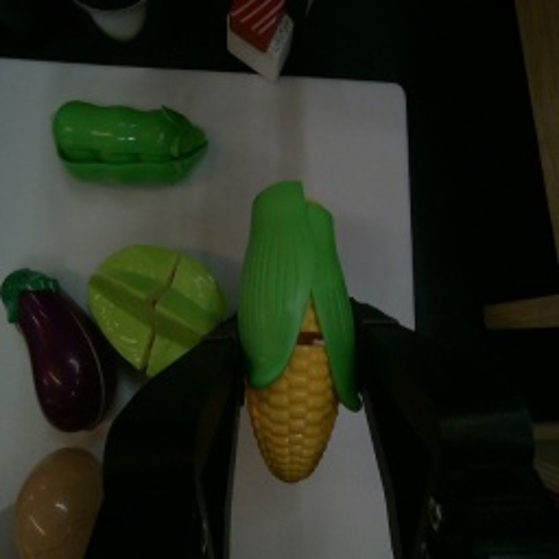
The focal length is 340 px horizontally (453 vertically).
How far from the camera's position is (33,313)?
0.528 feet

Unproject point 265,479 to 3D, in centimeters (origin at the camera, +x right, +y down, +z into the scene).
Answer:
(-0.7, 7.3, 16.8)

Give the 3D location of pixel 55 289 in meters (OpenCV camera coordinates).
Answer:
(-0.111, 0.003, 0.169)

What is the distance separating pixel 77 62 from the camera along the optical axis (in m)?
0.20

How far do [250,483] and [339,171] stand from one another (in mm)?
134

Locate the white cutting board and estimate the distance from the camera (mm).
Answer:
(383, 132), 203 mm

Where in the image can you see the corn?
[298,350]

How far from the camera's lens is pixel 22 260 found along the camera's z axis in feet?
0.58

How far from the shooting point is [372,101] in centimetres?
20.6

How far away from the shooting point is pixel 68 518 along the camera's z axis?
5.65 inches

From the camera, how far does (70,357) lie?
0.16 m

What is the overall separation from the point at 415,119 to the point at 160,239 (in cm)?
15.9

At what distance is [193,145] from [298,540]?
6.15 inches

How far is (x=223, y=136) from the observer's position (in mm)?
195

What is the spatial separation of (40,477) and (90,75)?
6.30 inches

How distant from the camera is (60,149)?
16.9cm
